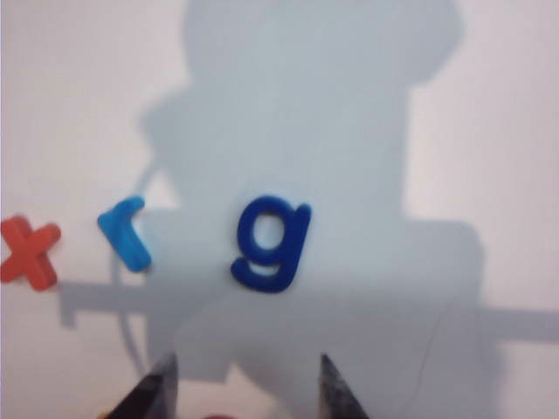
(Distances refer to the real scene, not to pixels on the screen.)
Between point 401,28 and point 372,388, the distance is 120 mm.
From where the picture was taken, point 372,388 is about 141 mm away.
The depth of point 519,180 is 123 mm.
